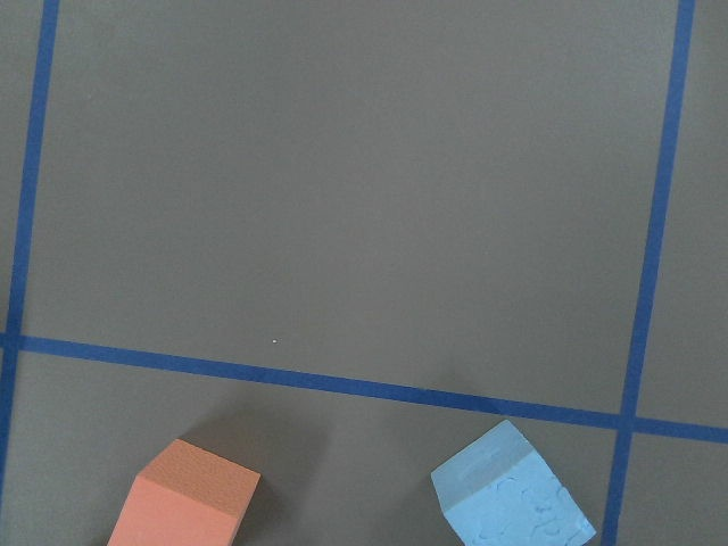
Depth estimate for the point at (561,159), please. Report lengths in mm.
332
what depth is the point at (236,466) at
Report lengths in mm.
336
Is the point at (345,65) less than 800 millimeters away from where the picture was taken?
Yes
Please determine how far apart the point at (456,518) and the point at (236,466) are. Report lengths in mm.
142
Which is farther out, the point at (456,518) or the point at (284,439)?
point at (284,439)
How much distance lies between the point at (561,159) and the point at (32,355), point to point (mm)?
359
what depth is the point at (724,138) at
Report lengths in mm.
332
